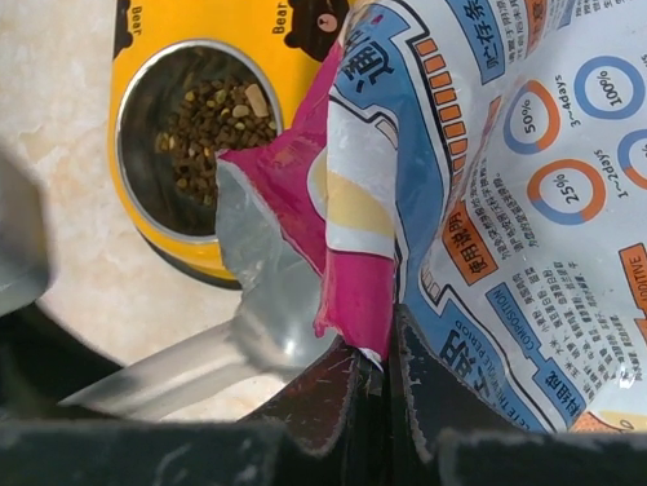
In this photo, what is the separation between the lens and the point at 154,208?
16.90 inches

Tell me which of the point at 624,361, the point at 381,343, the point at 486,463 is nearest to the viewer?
the point at 486,463

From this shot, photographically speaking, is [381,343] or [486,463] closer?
[486,463]

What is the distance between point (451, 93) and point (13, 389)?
16.0 centimetres

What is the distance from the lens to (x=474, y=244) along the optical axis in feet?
0.592

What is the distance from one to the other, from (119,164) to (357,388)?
14.99 inches

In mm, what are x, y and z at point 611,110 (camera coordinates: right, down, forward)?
(105, -49, 191)

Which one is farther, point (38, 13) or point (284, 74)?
point (38, 13)

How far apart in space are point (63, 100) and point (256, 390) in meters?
0.299

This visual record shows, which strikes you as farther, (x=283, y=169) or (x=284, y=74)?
(x=284, y=74)

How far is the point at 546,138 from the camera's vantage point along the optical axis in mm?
190

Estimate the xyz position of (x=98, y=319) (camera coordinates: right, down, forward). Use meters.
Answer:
(-0.191, 0.066, 0.509)

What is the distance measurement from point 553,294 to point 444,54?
0.328ft

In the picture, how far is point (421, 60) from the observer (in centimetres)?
13.5

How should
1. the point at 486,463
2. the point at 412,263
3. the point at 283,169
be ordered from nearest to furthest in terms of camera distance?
the point at 486,463 < the point at 412,263 < the point at 283,169

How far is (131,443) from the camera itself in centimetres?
3.5

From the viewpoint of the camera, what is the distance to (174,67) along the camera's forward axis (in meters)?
0.415

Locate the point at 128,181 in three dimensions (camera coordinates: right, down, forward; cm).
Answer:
(-14.1, -4.5, 43.0)

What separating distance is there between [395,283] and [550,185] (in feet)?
0.310

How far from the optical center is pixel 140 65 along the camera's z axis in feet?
1.363

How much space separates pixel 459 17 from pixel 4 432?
13.5 centimetres

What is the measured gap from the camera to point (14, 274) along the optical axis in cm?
14.0

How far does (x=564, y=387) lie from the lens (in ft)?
0.610
